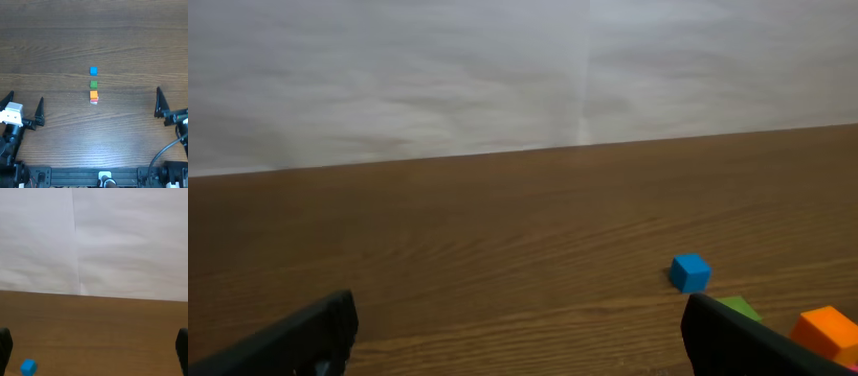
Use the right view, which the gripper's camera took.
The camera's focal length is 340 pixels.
* **the orange cube seen at (829,333) from gripper fingertips (centimetres):** 26.1
* **end effector to the blue cube seen at (691,272) axial (centimetres):** 19.5
